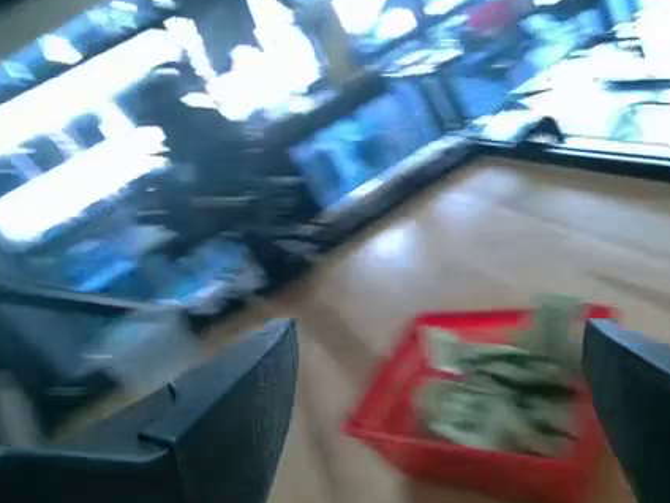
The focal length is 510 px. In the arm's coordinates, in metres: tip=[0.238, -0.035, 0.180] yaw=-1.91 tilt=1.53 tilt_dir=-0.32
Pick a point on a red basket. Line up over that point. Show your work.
Red basket: at (525, 478)
Going straight down, the gripper lands: below the picture
Offset right in the picture ≈ -0.023 m
Offset up in the picture ≈ 0.099 m
Picture right, in the arm's axes = (cos(yaw), sin(yaw)) = (cos(-1.91), sin(-1.91)) = (-0.333, -0.943)
Picture up, in the arm's axes = (-sin(yaw), cos(yaw)) = (0.943, -0.333)
Move = offset right × picture right + offset up × picture up = -0.023 × (-0.333, -0.943) + 0.099 × (0.943, -0.333) = (0.101, -0.011) m
Target = tip + move = (0.238, -0.035) + (0.101, -0.011) = (0.339, -0.046) m
Length of the move = √(0.101² + (-0.011)²) = 0.102 m
Lined up before moving (within 0.02 m)? 0.102 ≥ 0.02, so no
